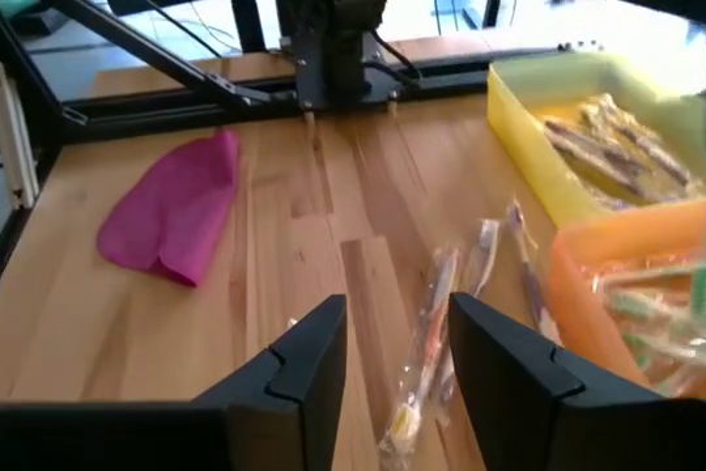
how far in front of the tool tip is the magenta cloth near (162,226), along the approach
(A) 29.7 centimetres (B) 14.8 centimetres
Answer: A
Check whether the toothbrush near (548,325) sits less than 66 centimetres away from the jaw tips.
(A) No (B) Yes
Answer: B
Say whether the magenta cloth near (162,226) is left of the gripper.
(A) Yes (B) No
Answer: A
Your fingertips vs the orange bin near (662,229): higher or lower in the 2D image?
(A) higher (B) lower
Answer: B
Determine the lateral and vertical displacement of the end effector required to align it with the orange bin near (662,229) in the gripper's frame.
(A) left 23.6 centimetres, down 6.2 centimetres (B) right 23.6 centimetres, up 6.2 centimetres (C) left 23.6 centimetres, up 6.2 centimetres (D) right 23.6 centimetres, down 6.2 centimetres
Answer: D
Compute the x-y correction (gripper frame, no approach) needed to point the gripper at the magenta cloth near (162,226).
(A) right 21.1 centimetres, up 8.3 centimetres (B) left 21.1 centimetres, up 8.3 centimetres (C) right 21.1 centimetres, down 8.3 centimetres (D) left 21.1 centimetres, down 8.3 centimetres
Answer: D
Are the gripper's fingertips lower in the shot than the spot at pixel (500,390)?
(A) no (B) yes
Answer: A
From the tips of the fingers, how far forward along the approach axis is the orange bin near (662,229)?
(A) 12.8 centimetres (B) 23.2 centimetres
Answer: B
